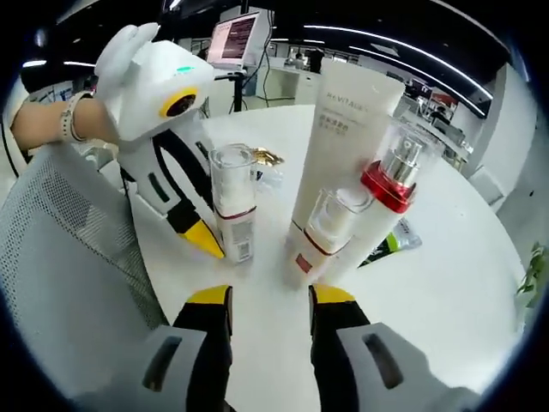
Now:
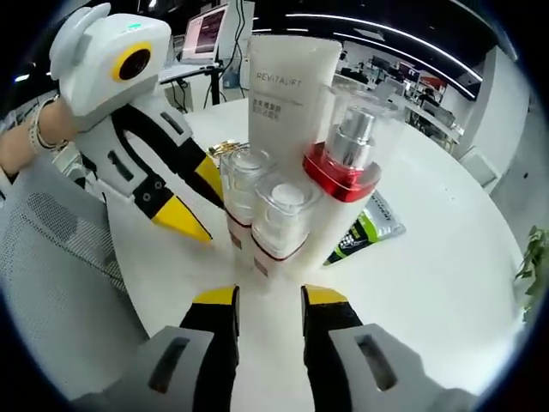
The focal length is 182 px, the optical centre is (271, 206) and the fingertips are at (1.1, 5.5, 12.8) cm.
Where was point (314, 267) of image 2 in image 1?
[351, 267]
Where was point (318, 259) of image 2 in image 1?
[356, 261]
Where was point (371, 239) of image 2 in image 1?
[392, 249]
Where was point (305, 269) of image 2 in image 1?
[340, 270]
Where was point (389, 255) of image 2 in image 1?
[406, 264]
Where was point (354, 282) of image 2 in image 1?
[373, 286]
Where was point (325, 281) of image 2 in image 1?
[338, 281]
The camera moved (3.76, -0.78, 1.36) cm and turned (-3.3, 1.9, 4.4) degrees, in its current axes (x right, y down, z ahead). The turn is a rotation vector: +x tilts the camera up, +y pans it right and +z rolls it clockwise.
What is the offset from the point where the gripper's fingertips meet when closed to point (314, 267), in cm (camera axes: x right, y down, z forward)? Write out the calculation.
Same point in image 1: (351, 267)
Lens distortion: too large to triangulate
Depth: about 15.2 cm
Right of the camera: about 3.8 cm
Down from the camera: about 5.4 cm
From the fingertips = (right, down, depth) - fingertips = (3.8, 5.4, 15.2) - (1.1, 5.5, 12.8) = (2.7, -0.1, 2.4) cm
Between the fingers? no
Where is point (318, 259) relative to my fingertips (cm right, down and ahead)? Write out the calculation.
Same point in image 1: (356, 261)
Lens distortion: too large to triangulate
Depth: about 13.3 cm
Right of the camera: about 3.6 cm
Down from the camera: about 4.1 cm
From the fingertips = (right, down, depth) - fingertips = (3.6, 4.1, 13.3) - (1.1, 5.5, 12.8) = (2.5, -1.4, 0.5) cm
Between the fingers? maybe
